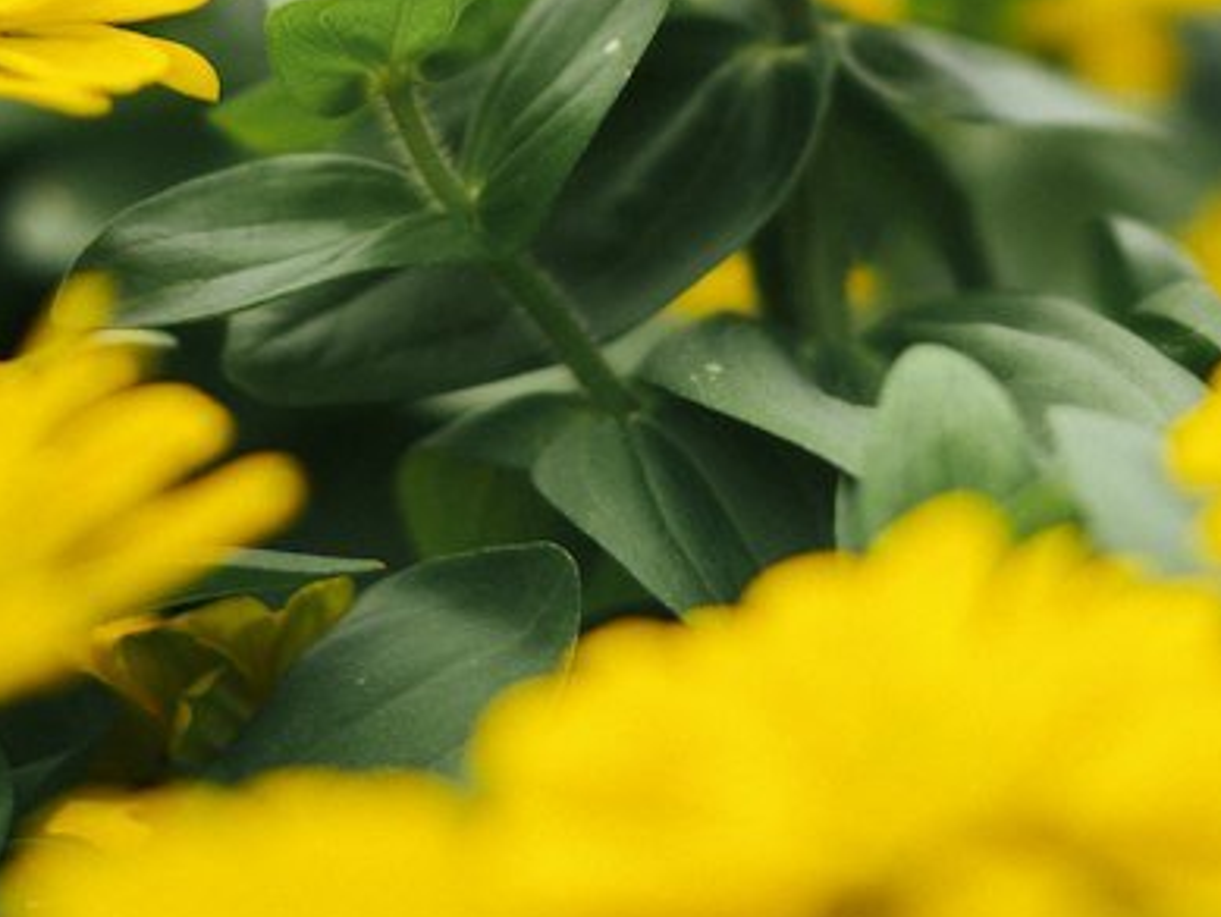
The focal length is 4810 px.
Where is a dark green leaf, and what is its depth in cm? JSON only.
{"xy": [415, 664], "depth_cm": 33.3}
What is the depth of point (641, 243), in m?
0.371
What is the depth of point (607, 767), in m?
0.249
